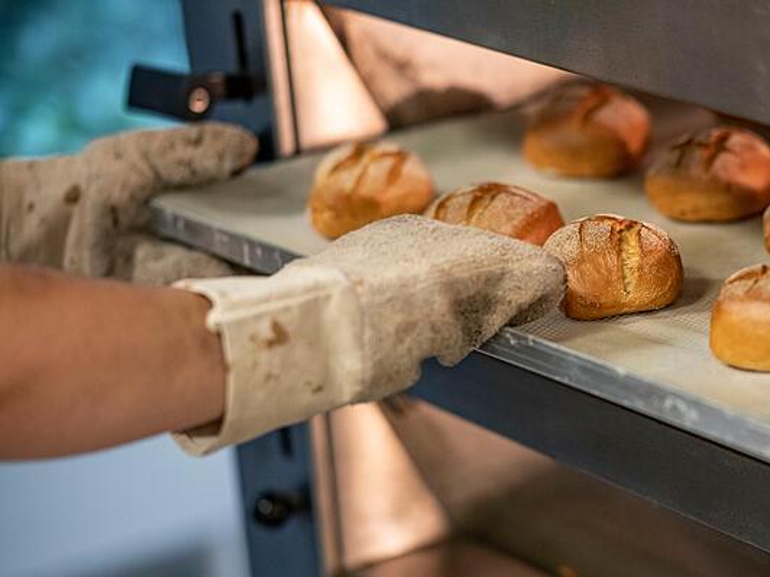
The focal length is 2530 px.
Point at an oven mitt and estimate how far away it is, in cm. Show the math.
Position in the image: (364, 320)
Edge pixels: (175, 436), (543, 250)
Size in the image = sqrt((543 - 175)^2 + (436 - 250)^2) = 412 px
True size: about 26.0 cm
Distance = focal length * true size / size in the image = 2530 * 26.0 / 412 = 159.7 cm
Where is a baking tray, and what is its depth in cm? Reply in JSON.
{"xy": [650, 342], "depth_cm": 164.8}
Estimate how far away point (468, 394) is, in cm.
185.3
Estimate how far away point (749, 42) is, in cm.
150.3
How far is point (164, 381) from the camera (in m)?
1.54
